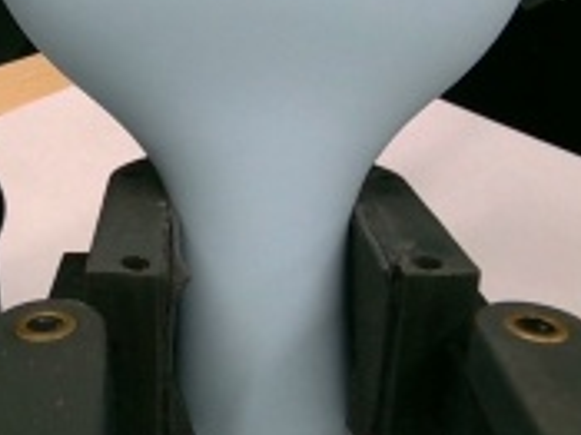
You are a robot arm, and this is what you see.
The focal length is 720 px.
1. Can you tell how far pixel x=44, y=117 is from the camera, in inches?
Roughly 17.5 in.
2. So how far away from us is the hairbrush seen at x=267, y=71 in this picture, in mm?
About 81 mm from the camera.
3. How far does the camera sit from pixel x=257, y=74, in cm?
8.1 cm.
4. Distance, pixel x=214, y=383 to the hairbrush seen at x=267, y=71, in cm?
The distance is about 3.9 cm.
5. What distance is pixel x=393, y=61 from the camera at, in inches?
Looks like 3.2 in.
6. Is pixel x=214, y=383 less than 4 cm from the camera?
no
